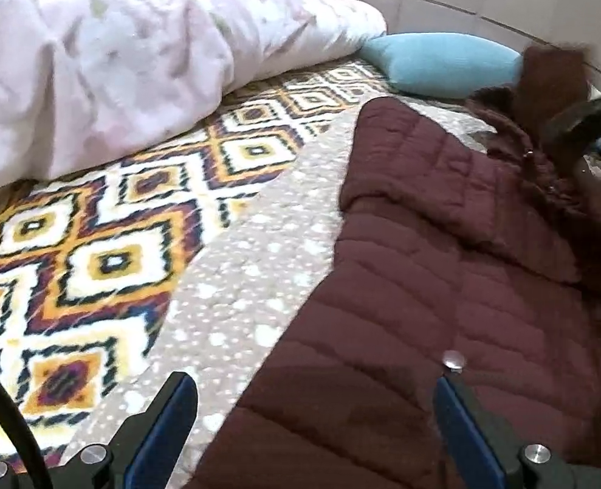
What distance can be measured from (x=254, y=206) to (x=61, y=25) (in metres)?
0.31

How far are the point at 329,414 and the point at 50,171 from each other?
399 mm

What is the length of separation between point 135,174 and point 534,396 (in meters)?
0.43

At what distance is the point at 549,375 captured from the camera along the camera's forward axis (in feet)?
0.71

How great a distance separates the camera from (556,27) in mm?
1446

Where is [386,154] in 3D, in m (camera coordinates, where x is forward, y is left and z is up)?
(0.352, -0.082, 0.088)

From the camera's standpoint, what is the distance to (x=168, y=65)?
0.43 meters

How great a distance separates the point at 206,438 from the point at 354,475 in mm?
89

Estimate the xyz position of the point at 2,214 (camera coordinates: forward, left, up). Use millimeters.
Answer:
(327, 341, 43)

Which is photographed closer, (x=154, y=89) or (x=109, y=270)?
(x=109, y=270)

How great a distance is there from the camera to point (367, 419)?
0.565ft

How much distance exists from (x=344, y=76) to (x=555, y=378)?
0.80 m

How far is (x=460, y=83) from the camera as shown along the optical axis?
2.406 ft

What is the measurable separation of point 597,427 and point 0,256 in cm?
53.0

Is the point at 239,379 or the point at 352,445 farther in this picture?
the point at 239,379

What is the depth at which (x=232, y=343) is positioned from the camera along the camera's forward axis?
0.784ft

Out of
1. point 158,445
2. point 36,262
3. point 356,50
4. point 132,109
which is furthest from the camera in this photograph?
point 356,50

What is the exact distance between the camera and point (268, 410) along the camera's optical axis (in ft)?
0.55

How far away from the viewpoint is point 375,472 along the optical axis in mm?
150

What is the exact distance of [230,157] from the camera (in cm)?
44.5

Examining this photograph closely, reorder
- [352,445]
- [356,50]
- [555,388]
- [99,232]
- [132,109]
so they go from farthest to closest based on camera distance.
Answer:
[356,50]
[132,109]
[99,232]
[555,388]
[352,445]

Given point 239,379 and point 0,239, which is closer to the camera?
point 239,379

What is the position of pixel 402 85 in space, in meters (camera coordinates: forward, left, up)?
(0.738, -0.215, 0.347)
